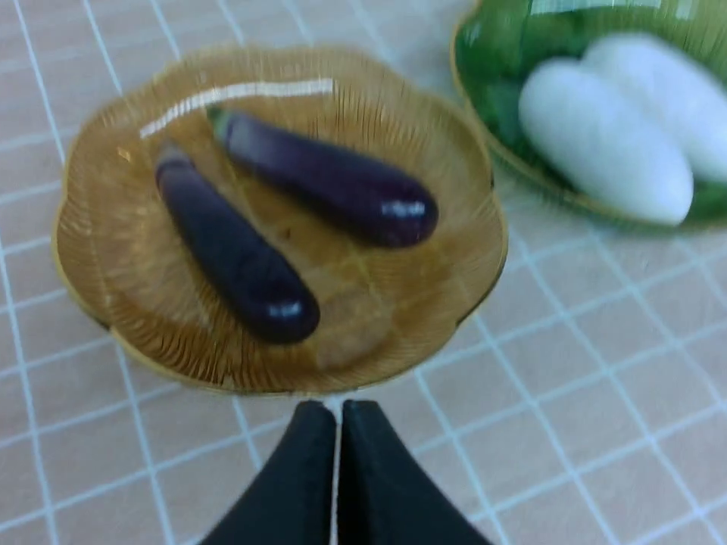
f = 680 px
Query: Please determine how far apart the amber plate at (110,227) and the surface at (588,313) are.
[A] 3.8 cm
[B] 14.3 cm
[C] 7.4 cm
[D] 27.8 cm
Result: [D]
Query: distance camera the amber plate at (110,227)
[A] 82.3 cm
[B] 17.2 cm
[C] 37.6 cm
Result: [C]
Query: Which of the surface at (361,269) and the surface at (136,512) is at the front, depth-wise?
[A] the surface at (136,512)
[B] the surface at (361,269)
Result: [A]
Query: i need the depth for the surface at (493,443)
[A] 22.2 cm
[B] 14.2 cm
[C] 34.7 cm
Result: [C]
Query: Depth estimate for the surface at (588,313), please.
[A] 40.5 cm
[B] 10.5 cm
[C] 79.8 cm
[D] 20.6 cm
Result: [A]
